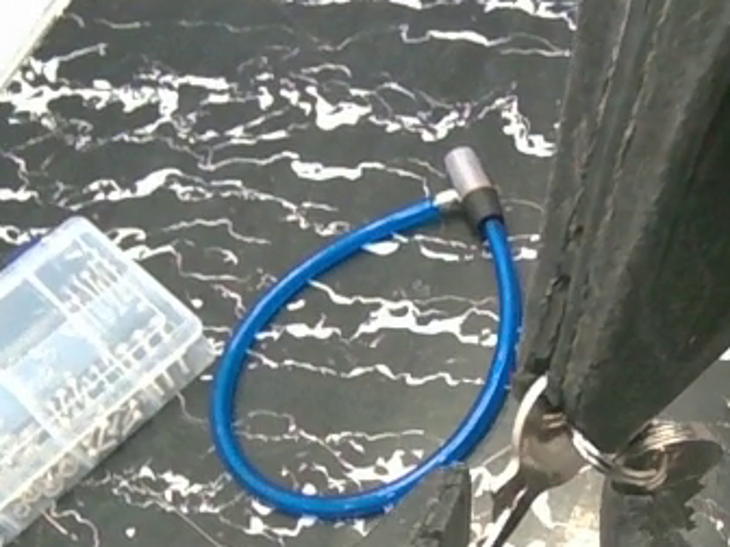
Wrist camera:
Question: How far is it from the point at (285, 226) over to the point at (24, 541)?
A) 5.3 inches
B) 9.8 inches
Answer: B)

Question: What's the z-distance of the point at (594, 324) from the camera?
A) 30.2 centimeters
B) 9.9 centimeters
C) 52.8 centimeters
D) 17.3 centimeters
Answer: B)

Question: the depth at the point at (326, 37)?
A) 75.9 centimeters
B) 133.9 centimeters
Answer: A)

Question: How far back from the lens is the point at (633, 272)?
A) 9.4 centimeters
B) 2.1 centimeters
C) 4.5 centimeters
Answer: A)

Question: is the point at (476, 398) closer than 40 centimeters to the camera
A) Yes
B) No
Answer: B)

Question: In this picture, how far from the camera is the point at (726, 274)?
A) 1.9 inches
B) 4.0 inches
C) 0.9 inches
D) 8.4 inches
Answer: B)

